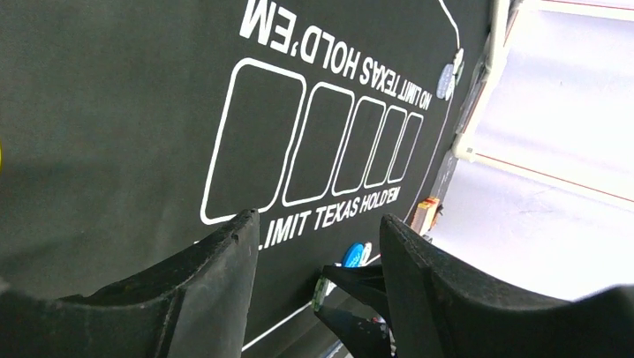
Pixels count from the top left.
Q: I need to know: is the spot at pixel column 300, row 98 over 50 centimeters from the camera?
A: No
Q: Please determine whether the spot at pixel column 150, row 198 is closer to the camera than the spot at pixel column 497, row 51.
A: Yes
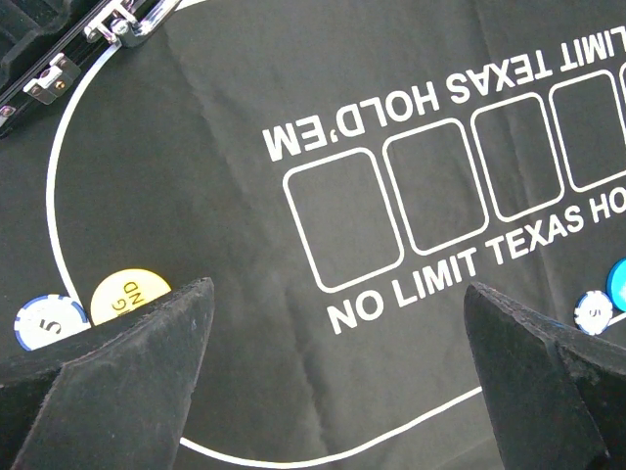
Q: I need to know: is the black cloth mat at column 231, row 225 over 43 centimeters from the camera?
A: No
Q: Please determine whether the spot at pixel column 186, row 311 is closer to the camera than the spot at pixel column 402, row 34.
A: Yes
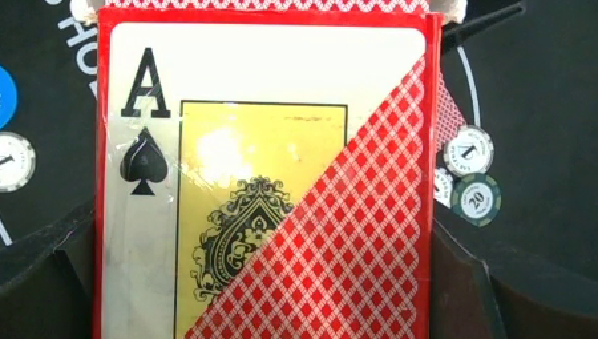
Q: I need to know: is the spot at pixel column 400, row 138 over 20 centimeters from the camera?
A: No
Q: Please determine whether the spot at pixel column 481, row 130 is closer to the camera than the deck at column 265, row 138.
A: No
